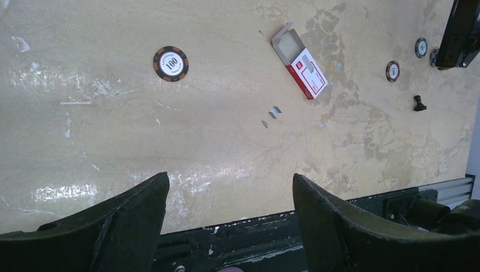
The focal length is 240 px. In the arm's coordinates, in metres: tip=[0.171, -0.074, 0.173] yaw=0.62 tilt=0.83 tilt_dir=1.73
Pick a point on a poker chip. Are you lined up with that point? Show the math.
Poker chip: pixel (170, 60)
Spot straight below the gripper: (175, 143)
Gap right in the picture ≈ -0.004 m
Gap up in the picture ≈ 0.095 m
Picture right, in the arm's axes = (cos(yaw), sin(yaw)) = (cos(0.62), sin(0.62)) = (0.814, 0.581)
Picture up, in the arm's axes = (-sin(yaw), cos(yaw)) = (-0.581, 0.814)
Move = gap right × picture right + gap up × picture up = -0.004 × (0.814, 0.581) + 0.095 × (-0.581, 0.814) = (-0.058, 0.075) m
New position = tip + move = (0.171, -0.074) + (-0.058, 0.075) = (0.113, 0.001) m
Distance to move = √((-0.058)² + 0.075²) = 0.095 m
Lined up (within 0.02 m)? 0.095 ≥ 0.02, so no
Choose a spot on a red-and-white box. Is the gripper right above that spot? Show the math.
Red-and-white box: pixel (288, 47)
Spot straight below the gripper: (175, 143)
Gap right in the picture ≈ 0.160 m
Gap up in the picture ≈ 0.128 m
Picture right, in the arm's axes = (cos(yaw), sin(yaw)) = (cos(0.62), sin(0.62)) = (0.814, 0.581)
Picture up, in the arm's axes = (-sin(yaw), cos(yaw)) = (-0.581, 0.814)
Move = gap right × picture right + gap up × picture up = 0.160 × (0.814, 0.581) + 0.128 × (-0.581, 0.814) = (0.056, 0.197) m
New position = tip + move = (0.171, -0.074) + (0.056, 0.197) = (0.227, 0.123) m
Distance to move = √(0.056² + 0.197²) = 0.205 m
Lined up (within 0.02 m)? 0.205 ≥ 0.02, so no
